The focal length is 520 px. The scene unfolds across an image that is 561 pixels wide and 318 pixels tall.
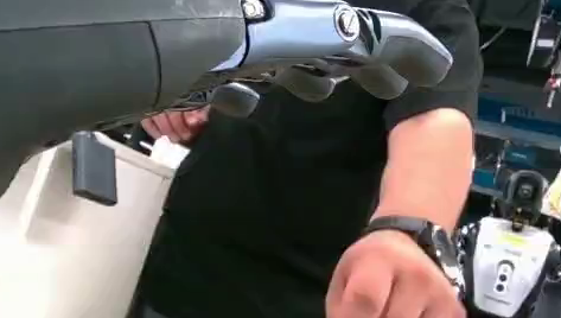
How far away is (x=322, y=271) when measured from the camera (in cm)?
62.4

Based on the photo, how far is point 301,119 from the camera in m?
0.656

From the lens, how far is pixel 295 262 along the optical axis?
2.064ft

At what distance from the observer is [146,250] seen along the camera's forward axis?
0.667 meters

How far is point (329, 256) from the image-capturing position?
0.627 m

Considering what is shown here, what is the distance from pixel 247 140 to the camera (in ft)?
2.226

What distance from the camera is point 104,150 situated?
547 mm

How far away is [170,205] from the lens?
2.323ft
